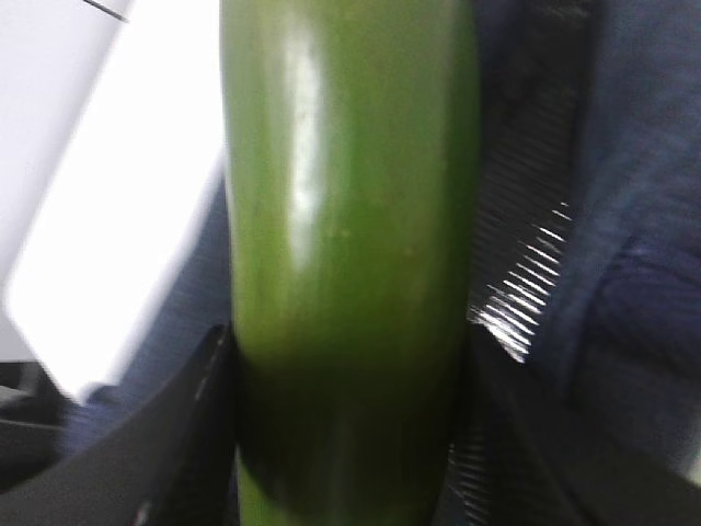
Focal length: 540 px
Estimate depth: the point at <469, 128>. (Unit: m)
0.095 m.
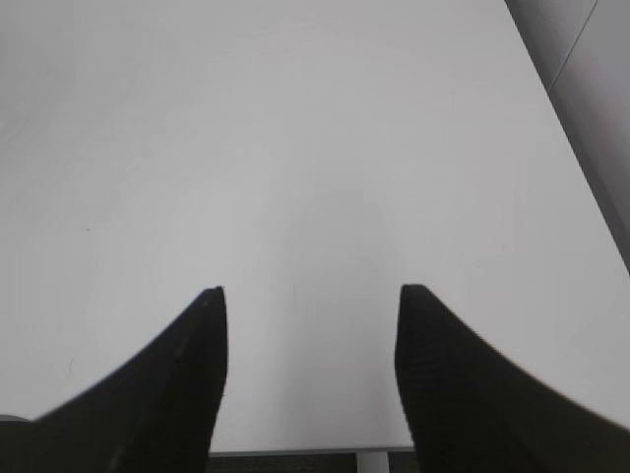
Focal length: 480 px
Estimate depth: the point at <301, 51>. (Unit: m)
0.540 m.
